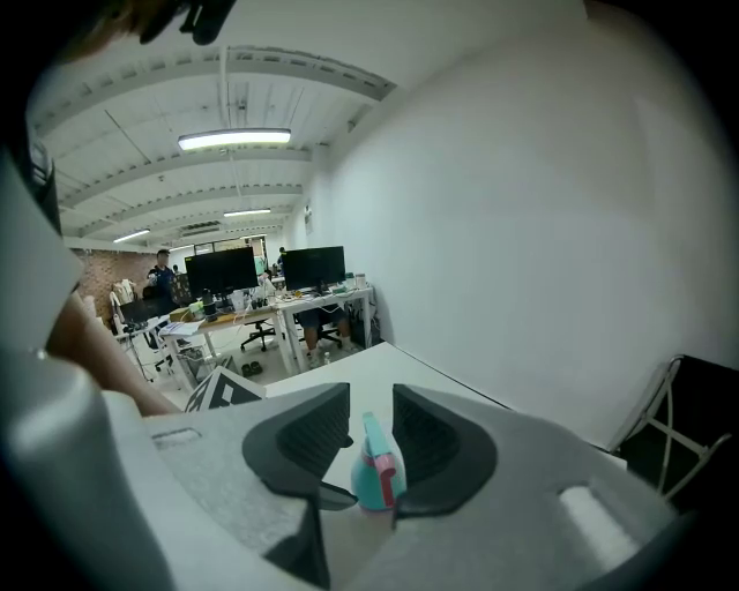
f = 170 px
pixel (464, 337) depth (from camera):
1.13 m.
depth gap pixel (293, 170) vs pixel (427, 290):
1.43 m.
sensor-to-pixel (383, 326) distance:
1.91 m.
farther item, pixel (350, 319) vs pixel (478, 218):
Pixel (350, 319).
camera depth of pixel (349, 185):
1.89 m.
